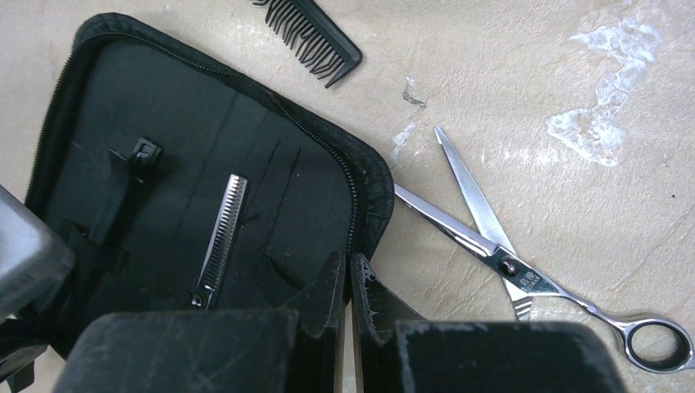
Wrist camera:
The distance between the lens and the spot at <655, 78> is 15 centimeters.
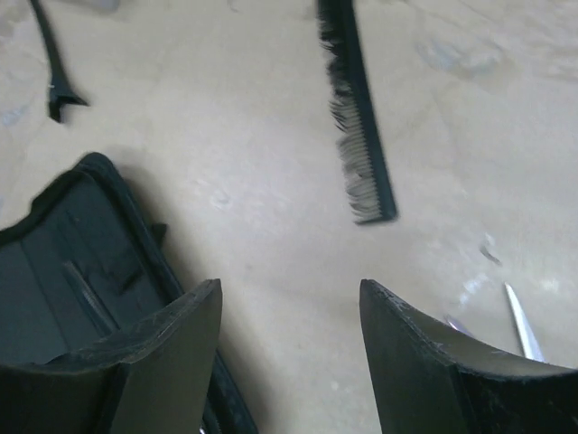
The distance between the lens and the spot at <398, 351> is 9 centimeters.
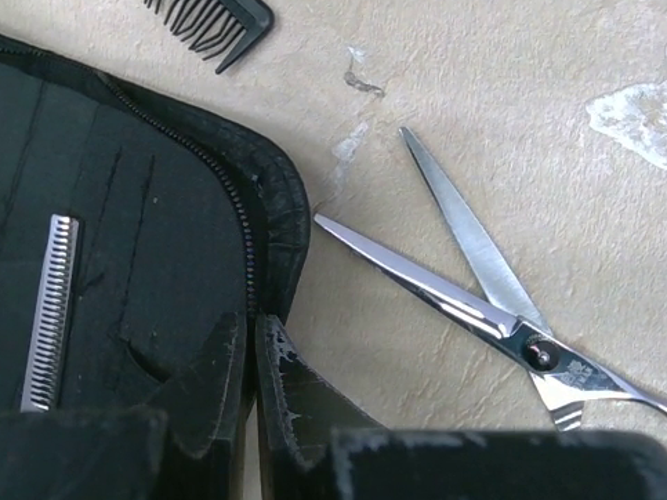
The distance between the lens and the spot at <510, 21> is 17 centimeters.
